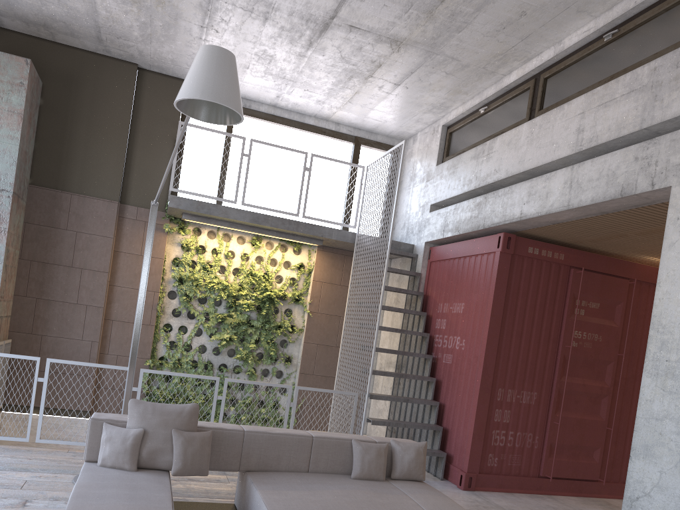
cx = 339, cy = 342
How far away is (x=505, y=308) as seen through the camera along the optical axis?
275 inches

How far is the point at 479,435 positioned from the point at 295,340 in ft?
12.1

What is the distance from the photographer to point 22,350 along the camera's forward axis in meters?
8.06

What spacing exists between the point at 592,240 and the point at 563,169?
139cm

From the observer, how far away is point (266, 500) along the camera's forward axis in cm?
429

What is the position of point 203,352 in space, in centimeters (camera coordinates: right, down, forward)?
(-216, 16, 921)

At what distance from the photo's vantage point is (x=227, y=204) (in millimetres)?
9070

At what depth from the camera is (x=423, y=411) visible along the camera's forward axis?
795cm

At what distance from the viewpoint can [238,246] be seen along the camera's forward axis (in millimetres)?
9136

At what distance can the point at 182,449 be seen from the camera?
15.0ft

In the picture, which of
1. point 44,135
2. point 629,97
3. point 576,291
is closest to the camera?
point 629,97

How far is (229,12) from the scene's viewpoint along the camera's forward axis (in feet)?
21.5

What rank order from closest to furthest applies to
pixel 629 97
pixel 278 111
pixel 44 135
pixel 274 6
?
pixel 629 97, pixel 274 6, pixel 44 135, pixel 278 111

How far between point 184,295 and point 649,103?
6563 mm

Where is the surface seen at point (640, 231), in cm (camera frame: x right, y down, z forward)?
(318, -118, 617)

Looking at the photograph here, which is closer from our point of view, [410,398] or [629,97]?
[629,97]

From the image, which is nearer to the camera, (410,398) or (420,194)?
(410,398)

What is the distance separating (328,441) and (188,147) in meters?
5.70

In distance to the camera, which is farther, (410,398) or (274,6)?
(410,398)

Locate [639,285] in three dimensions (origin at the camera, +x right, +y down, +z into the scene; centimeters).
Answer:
(390, -74, 759)

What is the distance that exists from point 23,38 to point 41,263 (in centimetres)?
300

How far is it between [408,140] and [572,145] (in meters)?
4.41

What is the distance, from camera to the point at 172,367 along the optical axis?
8862mm
